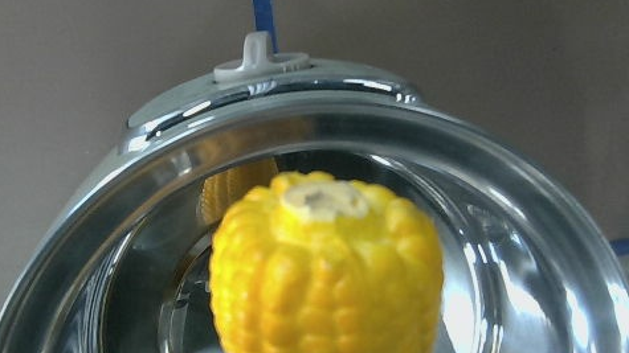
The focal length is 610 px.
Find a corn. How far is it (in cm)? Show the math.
Location: (326, 266)
Endpoints: (215, 321), (437, 321)
Size in pixels = 437 - 215 = 222 px
Physical size ≈ 4.5 cm
Depth = focal length × physical size / size in pixels = 610 × 4.5 / 222 = 12.4 cm
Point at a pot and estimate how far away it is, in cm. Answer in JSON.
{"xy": [102, 344], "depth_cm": 27.3}
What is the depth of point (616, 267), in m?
0.216
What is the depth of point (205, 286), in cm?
29.2
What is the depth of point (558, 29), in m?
0.338
